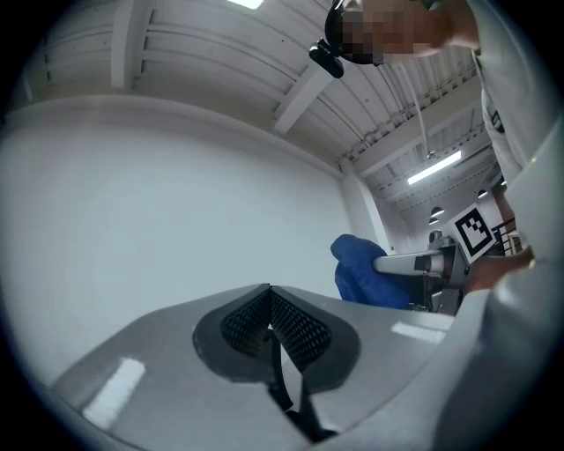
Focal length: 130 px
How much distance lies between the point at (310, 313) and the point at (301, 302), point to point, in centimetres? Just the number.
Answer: 1.1
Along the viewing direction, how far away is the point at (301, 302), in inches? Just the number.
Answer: 3.0
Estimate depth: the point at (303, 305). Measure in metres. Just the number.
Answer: 0.075
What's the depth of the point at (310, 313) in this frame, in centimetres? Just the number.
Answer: 6.7
